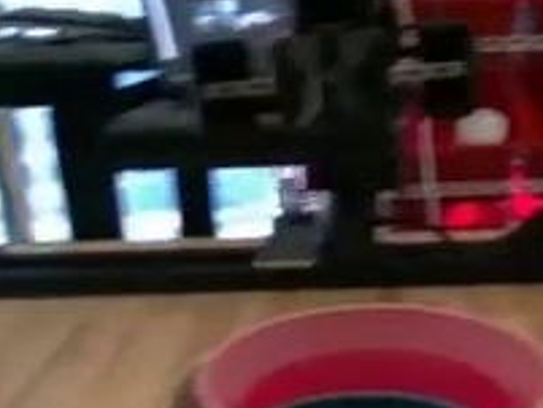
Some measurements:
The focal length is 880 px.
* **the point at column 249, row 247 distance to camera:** 84.3 cm
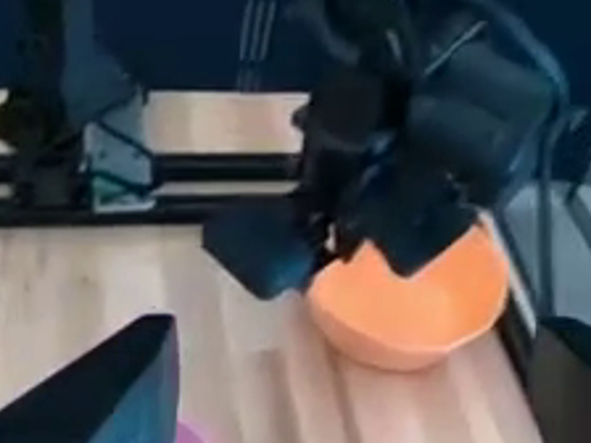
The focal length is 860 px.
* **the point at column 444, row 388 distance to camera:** 66.0 cm
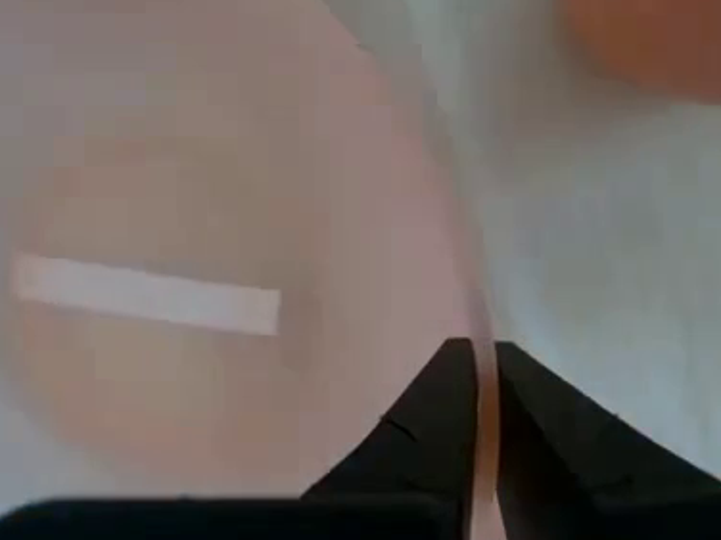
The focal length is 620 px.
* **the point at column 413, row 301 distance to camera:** 16.0 cm
